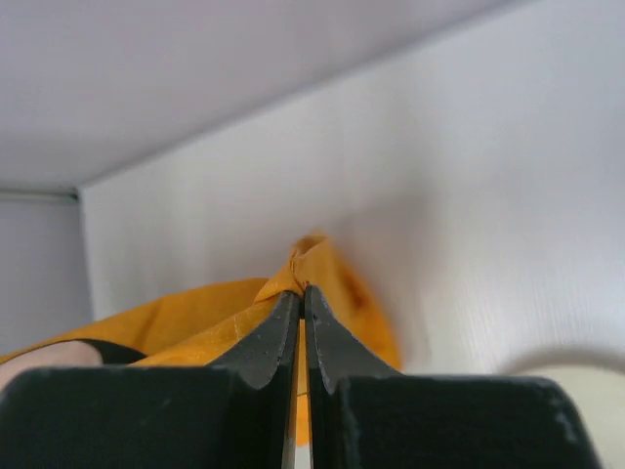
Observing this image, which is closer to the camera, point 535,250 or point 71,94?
point 535,250

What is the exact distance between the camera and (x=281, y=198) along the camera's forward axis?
510 mm

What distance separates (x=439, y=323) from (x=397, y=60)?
0.292 metres

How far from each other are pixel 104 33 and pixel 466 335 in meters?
0.433

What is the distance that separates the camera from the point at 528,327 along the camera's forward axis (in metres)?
0.357

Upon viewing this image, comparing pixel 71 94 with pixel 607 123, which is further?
pixel 71 94

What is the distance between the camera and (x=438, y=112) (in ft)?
1.318

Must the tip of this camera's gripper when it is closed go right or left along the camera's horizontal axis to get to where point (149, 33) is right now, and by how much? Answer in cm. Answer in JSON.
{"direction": "left", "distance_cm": 13.6}

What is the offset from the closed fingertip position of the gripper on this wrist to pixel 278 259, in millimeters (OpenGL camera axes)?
(-41, -9, -363)

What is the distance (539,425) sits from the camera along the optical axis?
0.101ft

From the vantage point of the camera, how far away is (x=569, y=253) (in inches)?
13.40

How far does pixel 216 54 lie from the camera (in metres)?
0.371

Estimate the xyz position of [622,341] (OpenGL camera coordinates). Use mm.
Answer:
(263, -88, -320)

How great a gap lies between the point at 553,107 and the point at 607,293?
172mm

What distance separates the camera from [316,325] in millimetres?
99

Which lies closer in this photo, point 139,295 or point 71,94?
point 71,94

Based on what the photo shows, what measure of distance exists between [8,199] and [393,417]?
0.896 m

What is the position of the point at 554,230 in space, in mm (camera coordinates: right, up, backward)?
(221, 7, -347)

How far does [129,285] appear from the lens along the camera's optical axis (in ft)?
2.271

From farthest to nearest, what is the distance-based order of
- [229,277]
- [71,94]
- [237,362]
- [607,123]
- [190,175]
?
[190,175] → [229,277] → [71,94] → [607,123] → [237,362]

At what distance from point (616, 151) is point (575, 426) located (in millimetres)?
387

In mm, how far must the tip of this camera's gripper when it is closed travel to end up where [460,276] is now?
287

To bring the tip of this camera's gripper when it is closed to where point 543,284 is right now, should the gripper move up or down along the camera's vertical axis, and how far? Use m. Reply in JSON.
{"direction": "down", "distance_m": 0.023}

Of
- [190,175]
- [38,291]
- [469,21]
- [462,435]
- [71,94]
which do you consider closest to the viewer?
[462,435]

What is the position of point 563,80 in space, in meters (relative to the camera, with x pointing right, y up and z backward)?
(0.228, 0.143, -0.343)

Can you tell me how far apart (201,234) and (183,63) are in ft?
0.900

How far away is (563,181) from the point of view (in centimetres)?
34.3
